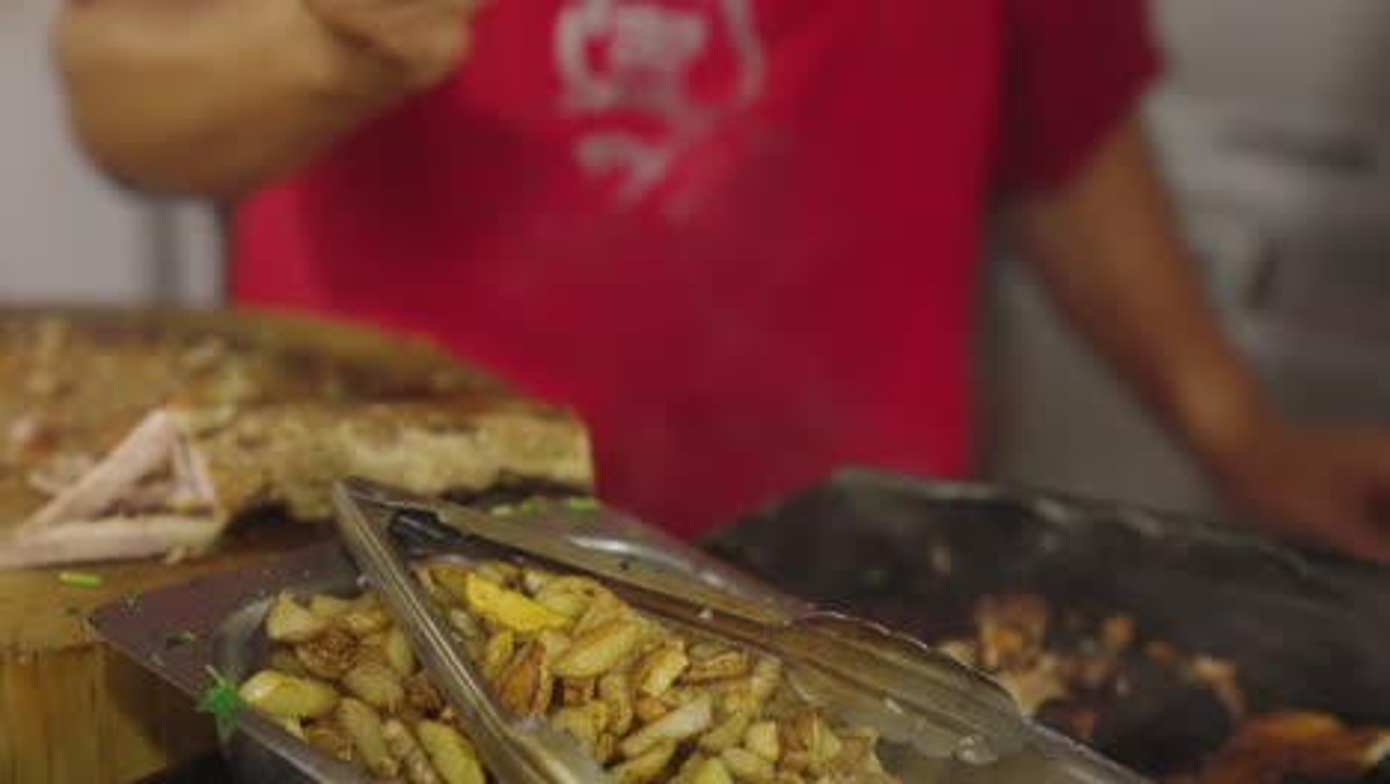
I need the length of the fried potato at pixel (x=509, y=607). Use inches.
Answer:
1.8
